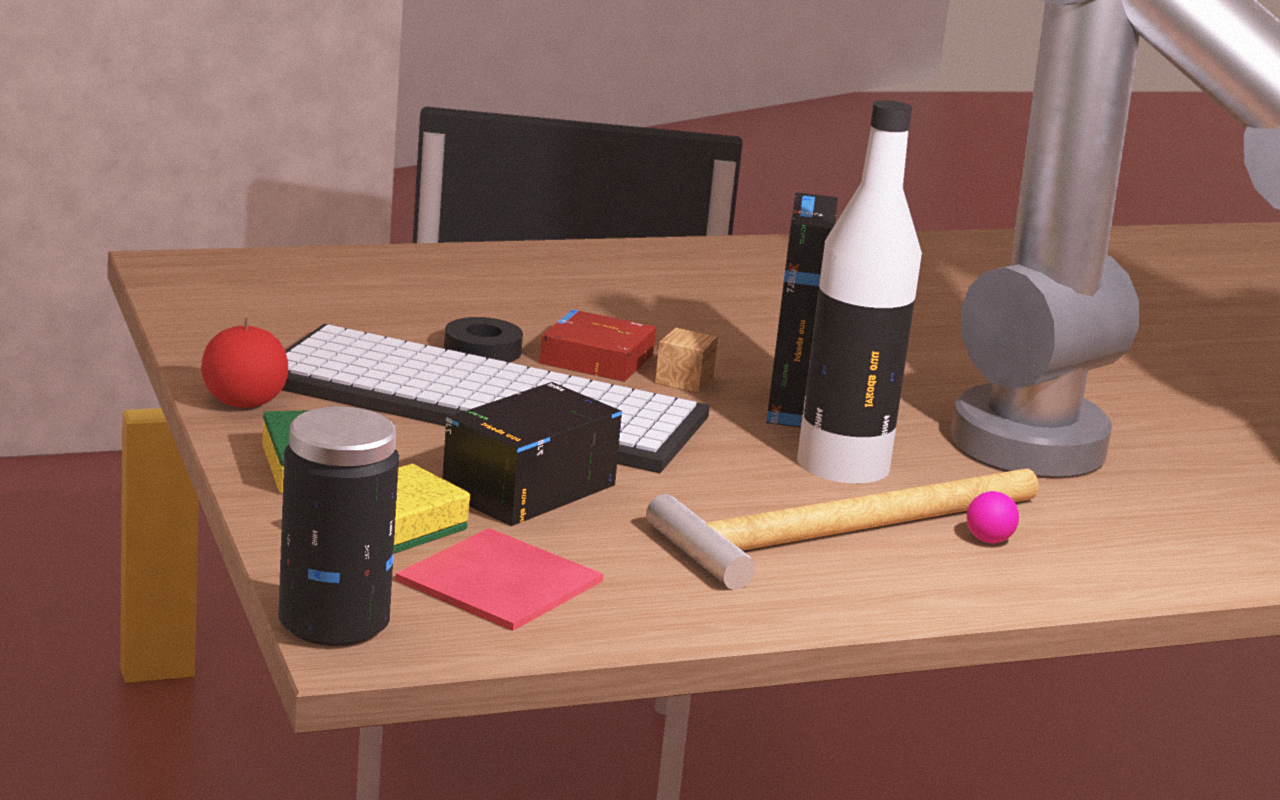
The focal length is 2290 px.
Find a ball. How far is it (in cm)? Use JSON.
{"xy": [992, 517], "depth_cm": 172.6}
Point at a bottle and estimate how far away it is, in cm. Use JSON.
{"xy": [863, 317], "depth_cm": 177.7}
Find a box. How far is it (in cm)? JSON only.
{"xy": [532, 451], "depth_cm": 168.7}
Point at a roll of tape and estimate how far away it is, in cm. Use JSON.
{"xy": [484, 338], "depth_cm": 200.0}
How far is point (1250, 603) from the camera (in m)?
1.693
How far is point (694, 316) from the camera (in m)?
2.159
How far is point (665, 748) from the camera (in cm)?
286.1
